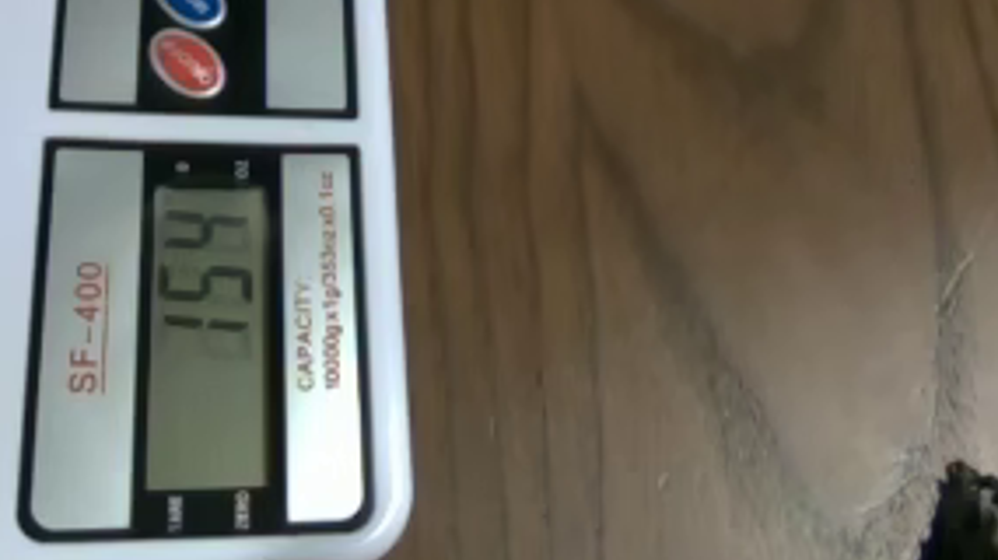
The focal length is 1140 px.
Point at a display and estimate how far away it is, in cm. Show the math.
Location: (215, 236)
Opposite edges: (206, 190), (206, 488)
Span in the image = 488 − 190 = 298 px
Actual span ≈ 5.1 cm
Depth = focal length × actual span ÷ span in the image = 1140 × 5.1 ÷ 298 = 19.5 cm
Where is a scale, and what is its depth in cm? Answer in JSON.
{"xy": [57, 344], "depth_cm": 18.7}
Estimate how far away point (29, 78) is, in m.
0.21
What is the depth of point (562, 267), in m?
0.22
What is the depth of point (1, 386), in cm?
18.3
